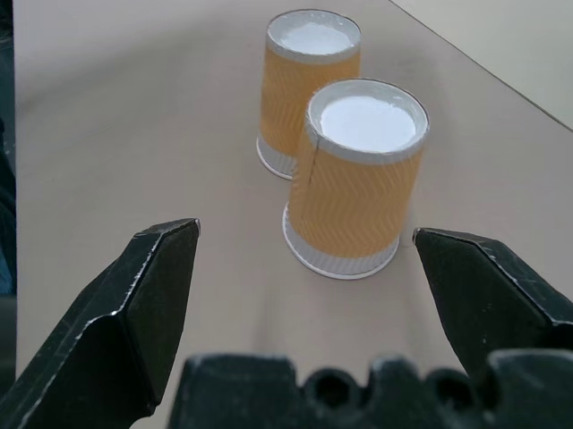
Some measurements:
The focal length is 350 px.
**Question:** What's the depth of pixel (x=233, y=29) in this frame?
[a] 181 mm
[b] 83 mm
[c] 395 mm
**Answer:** [c]

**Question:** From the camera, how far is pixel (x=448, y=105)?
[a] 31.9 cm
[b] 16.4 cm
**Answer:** [a]

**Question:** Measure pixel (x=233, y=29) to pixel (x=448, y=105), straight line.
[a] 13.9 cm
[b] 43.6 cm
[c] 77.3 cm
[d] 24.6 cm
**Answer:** [d]

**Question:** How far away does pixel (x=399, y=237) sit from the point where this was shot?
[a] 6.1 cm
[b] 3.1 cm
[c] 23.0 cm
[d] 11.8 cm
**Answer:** [c]

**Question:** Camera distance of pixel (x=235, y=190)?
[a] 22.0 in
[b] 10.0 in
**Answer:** [b]

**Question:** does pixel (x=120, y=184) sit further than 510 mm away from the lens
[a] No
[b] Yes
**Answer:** [a]

